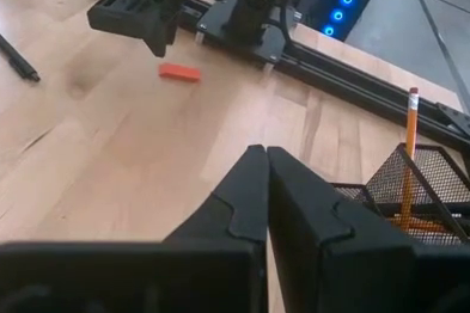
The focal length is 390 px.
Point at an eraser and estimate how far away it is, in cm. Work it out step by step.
Location: (178, 74)
Opposite edges: (158, 69), (200, 76)
Apparent size = sqrt((200 - 158)^2 + (76 - 69)^2) = 43 px
Real size ≈ 5.2 cm
Distance = focal length * real size / apparent size = 390 * 5.2 / 43 = 47.2 cm
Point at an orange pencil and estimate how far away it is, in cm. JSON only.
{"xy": [410, 152], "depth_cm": 34.0}
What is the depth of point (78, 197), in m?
0.315
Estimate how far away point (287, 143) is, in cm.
45.1
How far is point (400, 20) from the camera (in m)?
3.649
